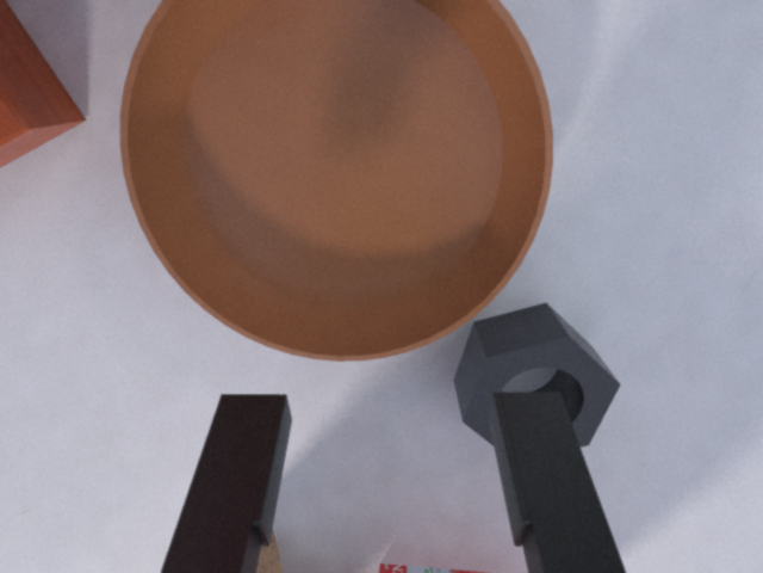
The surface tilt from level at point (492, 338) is 90 deg.
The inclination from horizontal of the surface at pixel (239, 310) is 77 deg.
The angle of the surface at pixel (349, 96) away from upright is 90 deg.
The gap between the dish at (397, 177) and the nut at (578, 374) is 0.012 m.
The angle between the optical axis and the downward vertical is 24 deg.
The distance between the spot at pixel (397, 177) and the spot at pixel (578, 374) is 0.072 m.
